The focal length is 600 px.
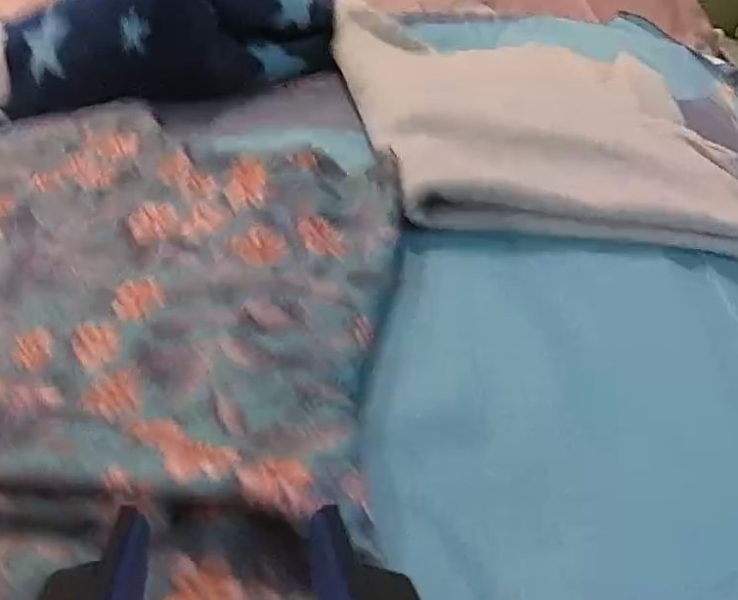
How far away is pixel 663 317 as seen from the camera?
0.744ft

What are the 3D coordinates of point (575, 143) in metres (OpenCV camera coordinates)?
(0.104, -0.077, 0.277)

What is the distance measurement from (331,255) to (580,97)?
0.21m

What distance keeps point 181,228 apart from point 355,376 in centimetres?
10.8

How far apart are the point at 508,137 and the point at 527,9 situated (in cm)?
54.8

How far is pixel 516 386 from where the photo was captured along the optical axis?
0.19 meters

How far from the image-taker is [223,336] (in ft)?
0.64

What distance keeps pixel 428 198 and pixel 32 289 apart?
0.536 feet

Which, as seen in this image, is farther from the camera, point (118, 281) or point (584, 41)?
point (584, 41)

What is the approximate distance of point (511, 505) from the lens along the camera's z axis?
0.16m

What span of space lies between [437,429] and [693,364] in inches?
4.49

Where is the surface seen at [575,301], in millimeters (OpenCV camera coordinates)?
(81, -1, 225)

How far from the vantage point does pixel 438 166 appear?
24.2 cm

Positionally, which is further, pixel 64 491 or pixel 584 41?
pixel 584 41

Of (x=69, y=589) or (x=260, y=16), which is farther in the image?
(x=260, y=16)

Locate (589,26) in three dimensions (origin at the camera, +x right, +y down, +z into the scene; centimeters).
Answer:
(26.2, -30.4, 59.5)

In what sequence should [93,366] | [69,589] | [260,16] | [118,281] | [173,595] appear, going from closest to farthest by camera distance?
[69,589] → [173,595] → [93,366] → [118,281] → [260,16]

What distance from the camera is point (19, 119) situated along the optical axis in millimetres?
399

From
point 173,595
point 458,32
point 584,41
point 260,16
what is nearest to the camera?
point 173,595

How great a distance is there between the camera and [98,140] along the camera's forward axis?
30.0cm

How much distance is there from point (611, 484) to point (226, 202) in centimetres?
18.4

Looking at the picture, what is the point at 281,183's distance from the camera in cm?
25.6

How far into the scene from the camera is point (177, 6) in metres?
0.31
